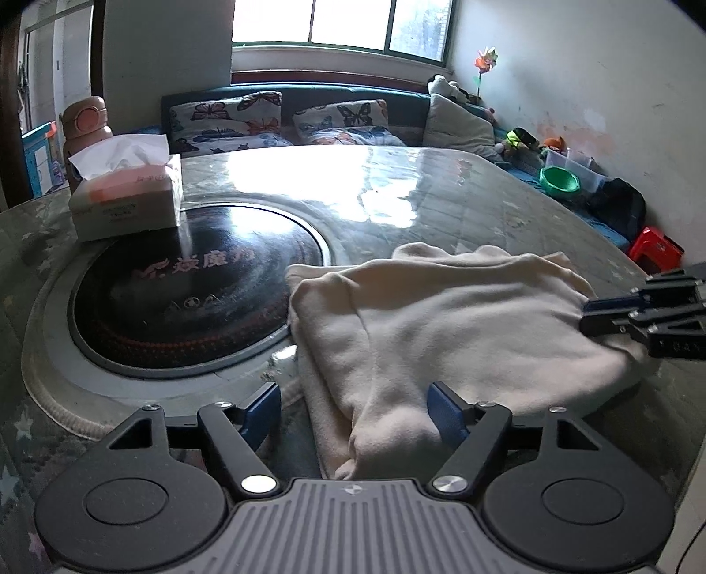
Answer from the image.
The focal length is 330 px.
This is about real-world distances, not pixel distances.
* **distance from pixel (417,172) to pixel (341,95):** 159.3cm
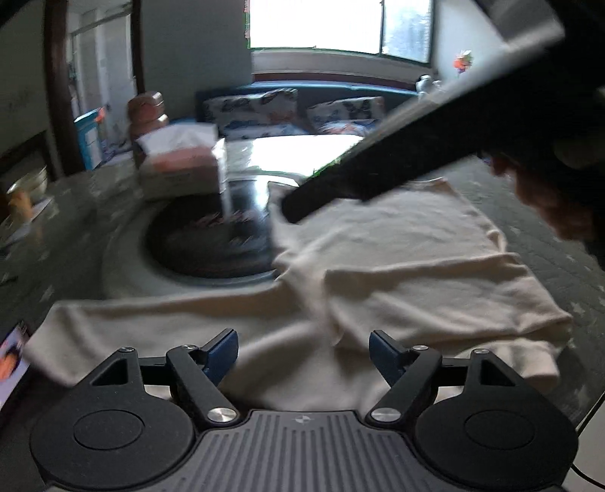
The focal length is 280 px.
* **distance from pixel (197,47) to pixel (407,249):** 203.0cm
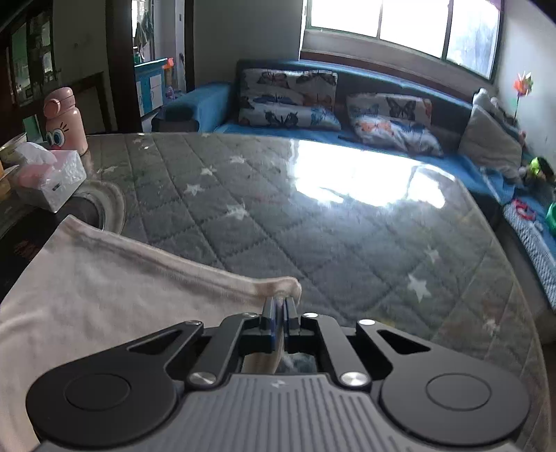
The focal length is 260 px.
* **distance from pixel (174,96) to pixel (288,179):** 373.6cm
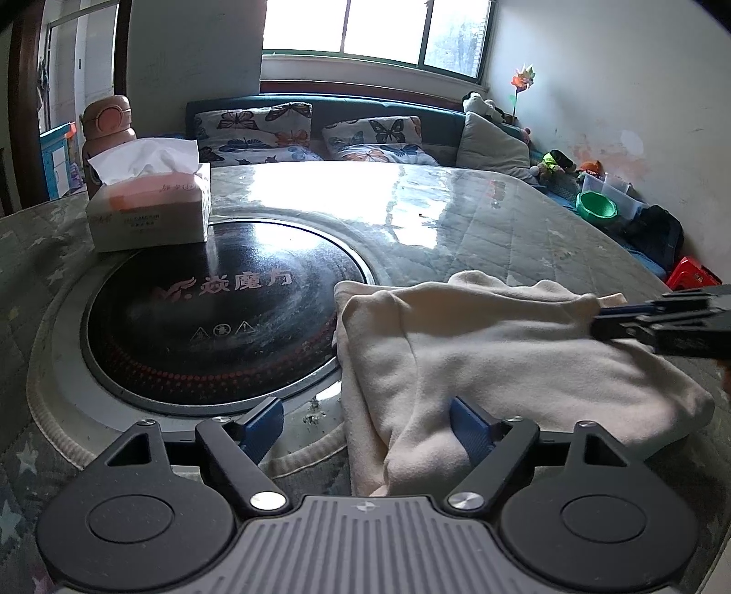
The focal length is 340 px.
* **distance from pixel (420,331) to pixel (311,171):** 38.9cm
